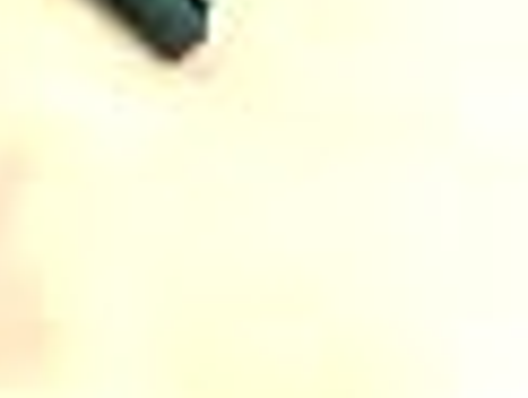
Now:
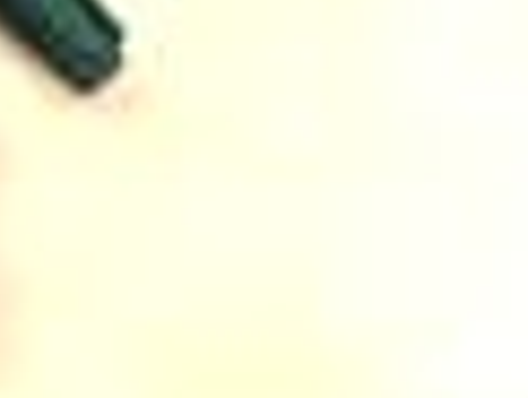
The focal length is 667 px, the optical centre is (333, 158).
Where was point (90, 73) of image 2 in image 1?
[177, 43]
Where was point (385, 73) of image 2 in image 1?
[436, 59]
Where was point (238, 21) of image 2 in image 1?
[301, 5]
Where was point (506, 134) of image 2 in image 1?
out of view
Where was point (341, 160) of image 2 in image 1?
[396, 136]
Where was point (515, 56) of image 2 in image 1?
out of view
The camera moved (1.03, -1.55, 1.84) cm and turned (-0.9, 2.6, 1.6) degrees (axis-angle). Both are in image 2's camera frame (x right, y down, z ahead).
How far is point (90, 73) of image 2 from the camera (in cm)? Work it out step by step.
Match in image 1: (177, 43)
Lens distortion: too large to triangulate
Depth by eye: about 23.2 cm
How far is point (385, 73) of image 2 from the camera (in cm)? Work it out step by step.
Match in image 1: (436, 59)
Lens distortion: small
Without the rotation = (436, 59) rotated by (0.9, -2.6, -1.6) degrees = (402, 46)
Parallax in y = 46 - 73 = -27 px
Pixels from centre = 46 - 158 = -112 px
Depth = (focal length * move down - pixels from centre * move ahead) / parallax = (667 * (-1.55) - (-112) * 1.84) / (-27) = (-1033.85 - (-206.08)) / (-27) = -827.77 / (-27) = 30.7 cm
